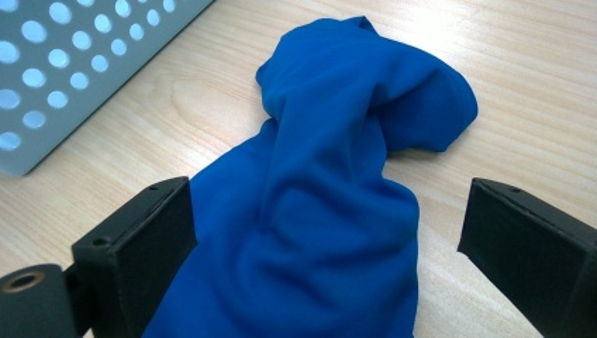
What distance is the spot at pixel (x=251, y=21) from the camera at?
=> 21.7 centimeters
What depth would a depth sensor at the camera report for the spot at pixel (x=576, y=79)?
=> 17.6 centimeters
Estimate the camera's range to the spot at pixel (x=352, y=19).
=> 19.6 centimeters
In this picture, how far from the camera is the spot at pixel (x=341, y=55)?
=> 13.8 centimeters
